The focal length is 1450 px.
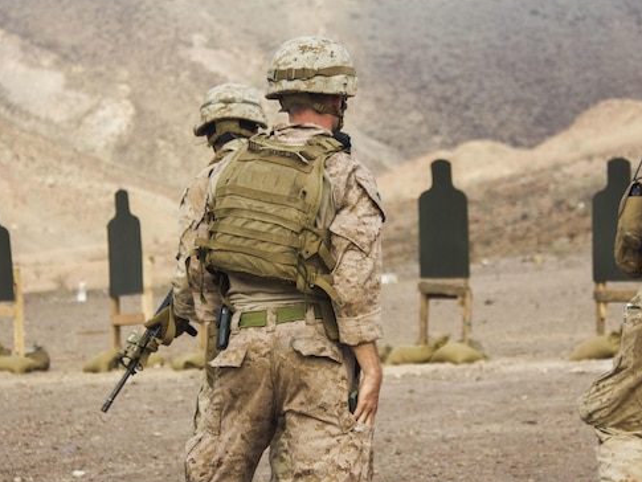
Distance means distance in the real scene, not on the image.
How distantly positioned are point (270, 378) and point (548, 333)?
15.2 meters

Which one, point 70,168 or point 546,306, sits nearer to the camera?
point 546,306

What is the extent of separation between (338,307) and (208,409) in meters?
0.60

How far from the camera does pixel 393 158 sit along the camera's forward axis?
70976mm

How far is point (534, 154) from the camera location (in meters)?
53.0

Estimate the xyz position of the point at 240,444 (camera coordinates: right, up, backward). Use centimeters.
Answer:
(-27, -68, -488)

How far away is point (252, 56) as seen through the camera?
77.6m

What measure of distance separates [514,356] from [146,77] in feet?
189

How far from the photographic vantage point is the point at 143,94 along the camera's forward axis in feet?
231

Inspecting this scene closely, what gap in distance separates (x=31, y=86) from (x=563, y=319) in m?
53.0

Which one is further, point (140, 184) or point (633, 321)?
point (140, 184)

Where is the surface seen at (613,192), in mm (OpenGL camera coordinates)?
(3313, 547, -16373)

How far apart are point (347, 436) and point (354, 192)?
81cm

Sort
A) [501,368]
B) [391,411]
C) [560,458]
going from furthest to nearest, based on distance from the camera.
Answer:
[501,368] > [391,411] > [560,458]

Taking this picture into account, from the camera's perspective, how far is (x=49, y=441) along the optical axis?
1134 cm

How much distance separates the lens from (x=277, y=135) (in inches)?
196

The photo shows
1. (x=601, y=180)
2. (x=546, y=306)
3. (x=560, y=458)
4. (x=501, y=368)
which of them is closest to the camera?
(x=560, y=458)

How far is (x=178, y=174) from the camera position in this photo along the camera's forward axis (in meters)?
64.2

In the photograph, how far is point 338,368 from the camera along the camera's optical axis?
481 centimetres

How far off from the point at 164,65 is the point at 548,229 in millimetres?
39367

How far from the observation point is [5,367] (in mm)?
16602

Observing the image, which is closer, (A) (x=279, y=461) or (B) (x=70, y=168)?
(A) (x=279, y=461)

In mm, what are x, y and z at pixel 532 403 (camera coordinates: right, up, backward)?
(1714, -1312, -11725)
